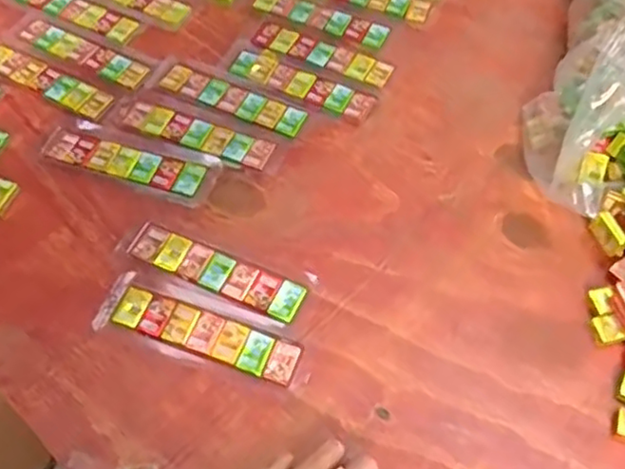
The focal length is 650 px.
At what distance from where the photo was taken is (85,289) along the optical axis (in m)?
0.43

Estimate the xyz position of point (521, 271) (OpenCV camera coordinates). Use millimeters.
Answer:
(140, 24, 437)

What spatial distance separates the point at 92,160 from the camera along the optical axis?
1.553 ft

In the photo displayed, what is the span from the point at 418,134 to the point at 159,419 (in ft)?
0.90

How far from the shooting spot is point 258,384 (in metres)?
0.39

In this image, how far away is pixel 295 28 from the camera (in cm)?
54.9

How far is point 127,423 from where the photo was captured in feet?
1.26

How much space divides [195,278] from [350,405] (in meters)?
0.13

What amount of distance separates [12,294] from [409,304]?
0.26m

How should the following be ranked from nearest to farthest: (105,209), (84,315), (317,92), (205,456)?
(205,456)
(84,315)
(105,209)
(317,92)

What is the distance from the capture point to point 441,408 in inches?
15.22

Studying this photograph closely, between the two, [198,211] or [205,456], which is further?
[198,211]

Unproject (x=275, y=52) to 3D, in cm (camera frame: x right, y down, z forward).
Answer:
(-3.0, -14.8, 53.2)

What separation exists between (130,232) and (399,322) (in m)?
0.19

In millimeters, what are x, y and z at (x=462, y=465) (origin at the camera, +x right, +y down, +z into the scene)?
(85, 131, 369)

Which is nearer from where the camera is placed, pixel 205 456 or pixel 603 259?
pixel 205 456

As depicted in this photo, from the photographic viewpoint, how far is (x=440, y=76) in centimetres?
52.5

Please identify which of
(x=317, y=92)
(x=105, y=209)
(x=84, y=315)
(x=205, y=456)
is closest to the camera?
(x=205, y=456)

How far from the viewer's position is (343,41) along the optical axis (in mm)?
541

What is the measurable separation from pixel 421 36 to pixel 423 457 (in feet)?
1.13

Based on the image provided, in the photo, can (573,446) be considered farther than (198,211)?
No

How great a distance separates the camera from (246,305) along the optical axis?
0.42 metres

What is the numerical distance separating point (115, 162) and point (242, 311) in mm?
154
